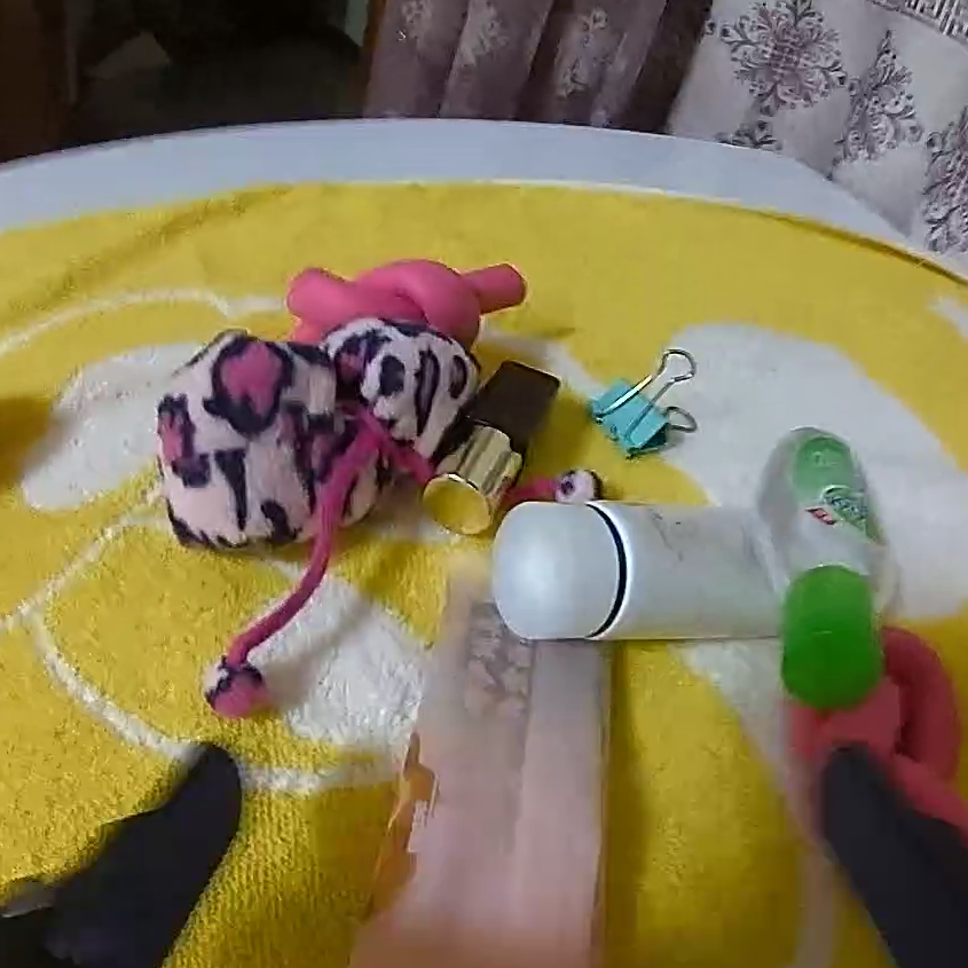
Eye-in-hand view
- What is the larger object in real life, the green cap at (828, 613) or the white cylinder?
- The white cylinder.
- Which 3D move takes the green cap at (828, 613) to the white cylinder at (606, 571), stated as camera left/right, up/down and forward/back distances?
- 4.5 cm to the left, 0.9 cm up and 0.4 cm forward.
